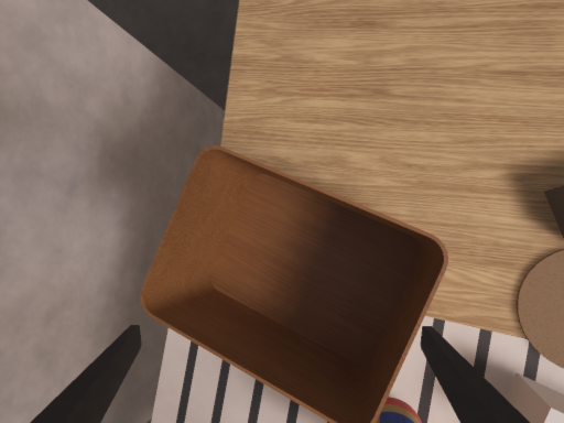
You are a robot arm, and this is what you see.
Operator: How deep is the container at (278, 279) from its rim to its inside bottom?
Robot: 11 centimeters
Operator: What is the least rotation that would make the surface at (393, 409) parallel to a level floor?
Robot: 90°
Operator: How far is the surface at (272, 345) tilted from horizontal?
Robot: 90°
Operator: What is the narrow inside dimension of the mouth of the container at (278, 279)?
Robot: 13 centimeters
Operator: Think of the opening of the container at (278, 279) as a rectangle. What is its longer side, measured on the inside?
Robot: 18 centimeters
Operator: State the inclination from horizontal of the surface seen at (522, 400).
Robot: 90°
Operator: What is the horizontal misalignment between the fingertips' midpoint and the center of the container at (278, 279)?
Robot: 3 centimeters
